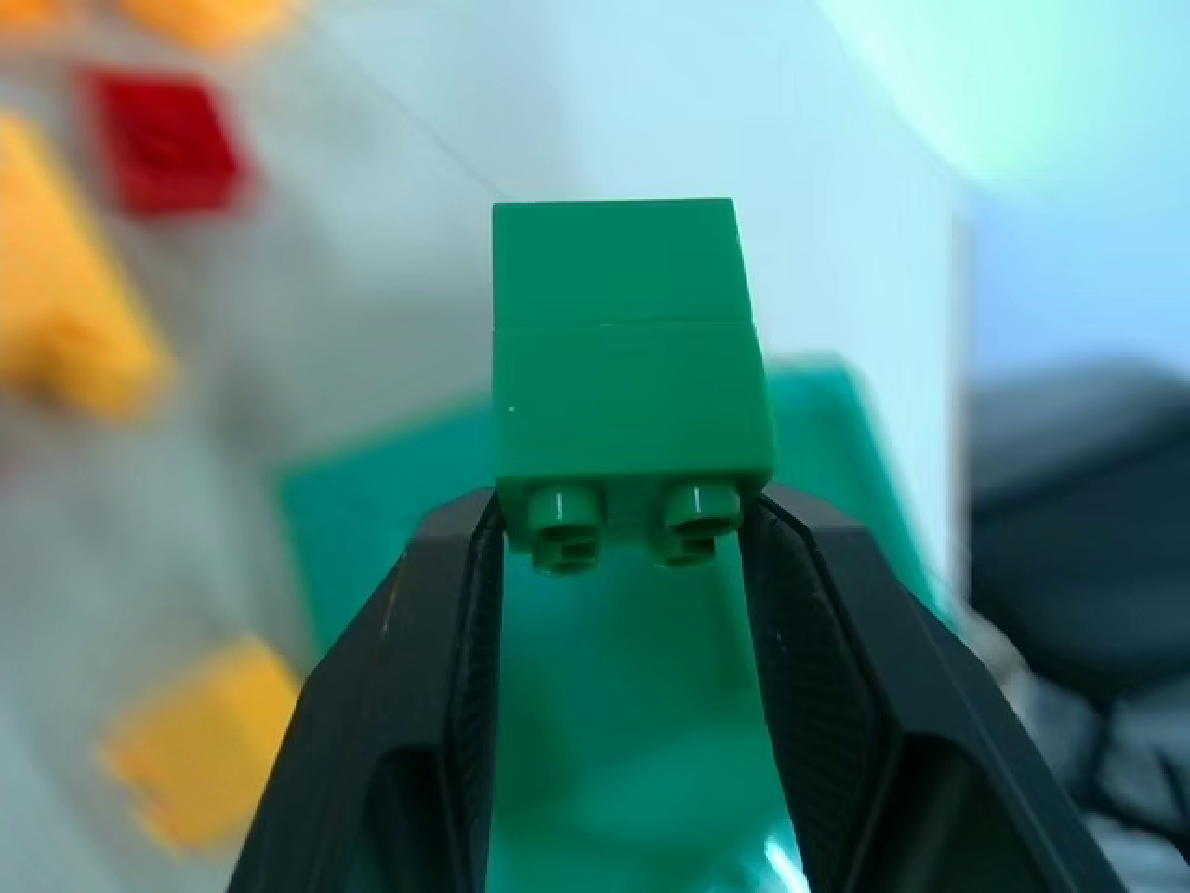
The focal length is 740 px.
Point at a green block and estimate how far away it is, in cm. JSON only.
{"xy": [629, 363], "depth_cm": 9.2}
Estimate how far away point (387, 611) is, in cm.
6.9
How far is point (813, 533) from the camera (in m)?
0.077
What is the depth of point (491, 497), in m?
0.097
